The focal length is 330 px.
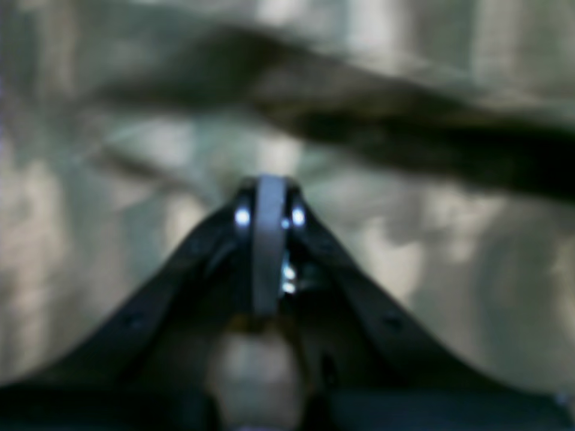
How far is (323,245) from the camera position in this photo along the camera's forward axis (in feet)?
0.28

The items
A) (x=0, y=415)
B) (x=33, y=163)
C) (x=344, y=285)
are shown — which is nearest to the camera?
(x=0, y=415)

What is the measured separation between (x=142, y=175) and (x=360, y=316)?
0.282 ft

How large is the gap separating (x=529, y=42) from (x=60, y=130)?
160 millimetres

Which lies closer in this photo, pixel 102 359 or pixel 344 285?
pixel 102 359

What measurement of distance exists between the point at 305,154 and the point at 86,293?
0.09 m

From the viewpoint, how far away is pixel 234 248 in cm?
9.1

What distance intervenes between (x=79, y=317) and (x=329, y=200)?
0.322 feet

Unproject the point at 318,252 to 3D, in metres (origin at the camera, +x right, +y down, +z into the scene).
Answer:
(0.008, 0.010, 0.084)

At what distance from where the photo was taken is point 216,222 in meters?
0.09

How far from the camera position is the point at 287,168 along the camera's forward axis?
11.3 centimetres

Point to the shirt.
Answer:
(471, 251)

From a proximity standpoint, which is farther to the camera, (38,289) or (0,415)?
(38,289)

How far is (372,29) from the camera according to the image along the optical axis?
109 millimetres

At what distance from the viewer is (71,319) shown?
11.0cm

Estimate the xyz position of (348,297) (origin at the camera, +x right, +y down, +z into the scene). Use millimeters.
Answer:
(13, 18, 71)

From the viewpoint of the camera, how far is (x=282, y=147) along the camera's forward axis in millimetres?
113

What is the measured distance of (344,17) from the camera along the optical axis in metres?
0.11
